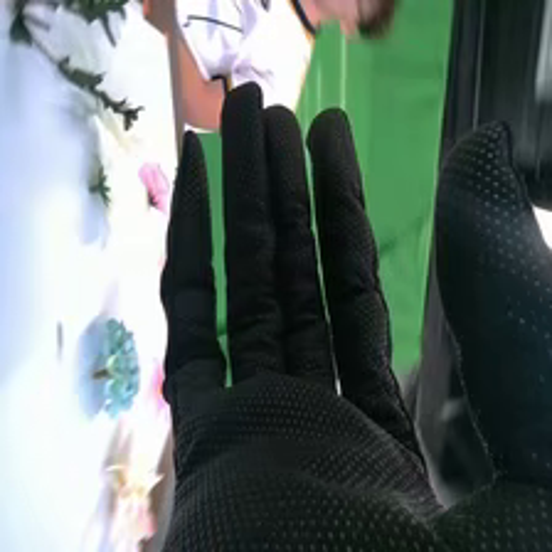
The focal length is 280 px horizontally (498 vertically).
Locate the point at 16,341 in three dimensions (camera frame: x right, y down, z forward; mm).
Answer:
(-146, 21, 154)

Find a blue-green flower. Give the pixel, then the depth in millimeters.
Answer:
(119, 365), 208 millimeters

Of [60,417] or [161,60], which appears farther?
[161,60]

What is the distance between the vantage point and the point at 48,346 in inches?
6.85

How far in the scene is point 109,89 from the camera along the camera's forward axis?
0.25m

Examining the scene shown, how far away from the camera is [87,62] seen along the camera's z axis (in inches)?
8.67

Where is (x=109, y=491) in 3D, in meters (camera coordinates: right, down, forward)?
(-0.139, 0.100, 0.226)

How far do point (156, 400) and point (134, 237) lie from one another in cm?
10.7

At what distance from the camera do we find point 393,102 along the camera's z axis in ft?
4.03

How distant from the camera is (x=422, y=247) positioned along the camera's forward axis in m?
1.36

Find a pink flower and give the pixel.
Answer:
[154, 186]

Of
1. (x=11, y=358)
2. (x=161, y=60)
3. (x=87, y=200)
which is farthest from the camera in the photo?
(x=161, y=60)

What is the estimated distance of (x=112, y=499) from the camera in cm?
22.9

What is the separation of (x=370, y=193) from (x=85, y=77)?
1.25 meters

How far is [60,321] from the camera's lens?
0.604 ft

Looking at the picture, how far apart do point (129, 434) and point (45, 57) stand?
18.2cm

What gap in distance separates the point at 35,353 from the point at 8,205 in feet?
0.16

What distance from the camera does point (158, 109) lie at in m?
0.36

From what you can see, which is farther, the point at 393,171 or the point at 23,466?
the point at 393,171
